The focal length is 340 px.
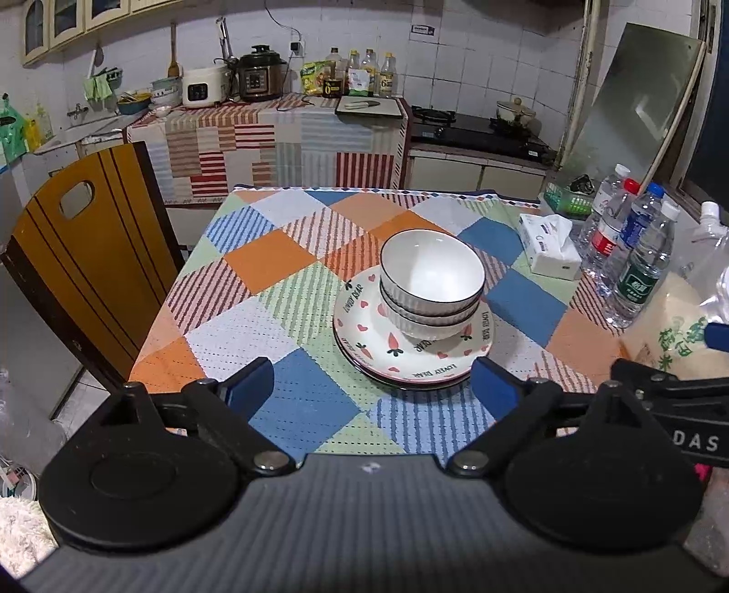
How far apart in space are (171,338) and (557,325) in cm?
57.0

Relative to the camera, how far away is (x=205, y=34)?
1280 millimetres

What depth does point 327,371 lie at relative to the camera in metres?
0.397

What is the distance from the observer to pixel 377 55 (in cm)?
144.5

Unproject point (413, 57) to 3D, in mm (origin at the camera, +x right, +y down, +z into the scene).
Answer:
(221, -1149, 1454)

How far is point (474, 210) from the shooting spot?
0.714m

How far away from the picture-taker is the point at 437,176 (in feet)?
4.795

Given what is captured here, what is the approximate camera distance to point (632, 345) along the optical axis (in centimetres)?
39.7

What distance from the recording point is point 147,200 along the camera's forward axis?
608 millimetres

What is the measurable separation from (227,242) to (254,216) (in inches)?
3.81

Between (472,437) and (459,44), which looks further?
(459,44)

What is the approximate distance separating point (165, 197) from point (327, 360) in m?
1.522

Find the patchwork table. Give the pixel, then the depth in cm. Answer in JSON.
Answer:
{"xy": [274, 256], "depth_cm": 55.6}

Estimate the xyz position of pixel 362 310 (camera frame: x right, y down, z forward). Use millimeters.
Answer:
(-9, 35, 438)

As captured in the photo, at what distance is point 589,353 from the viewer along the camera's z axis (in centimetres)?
42.6

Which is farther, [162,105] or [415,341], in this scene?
[162,105]

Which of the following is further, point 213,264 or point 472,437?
point 213,264

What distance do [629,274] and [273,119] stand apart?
4.414ft
